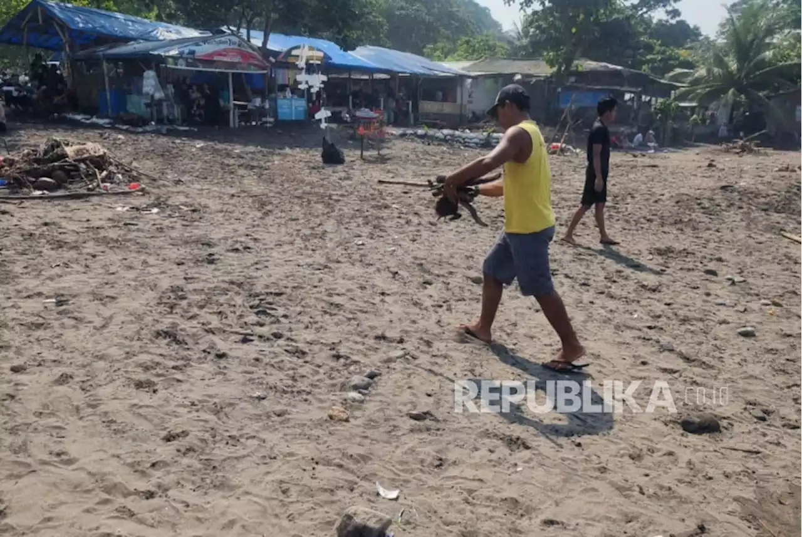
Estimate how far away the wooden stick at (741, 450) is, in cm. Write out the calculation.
Edge pixels: (721, 448), (762, 451)
Physical span: about 21.1 cm
Apparent span = sqrt((762 - 721)^2 + (451 - 448)^2) = 41 px
Focal length: about 680 px
Depth = focal length * physical span / apparent span = 680 * 21.1 / 41 = 350.0 cm
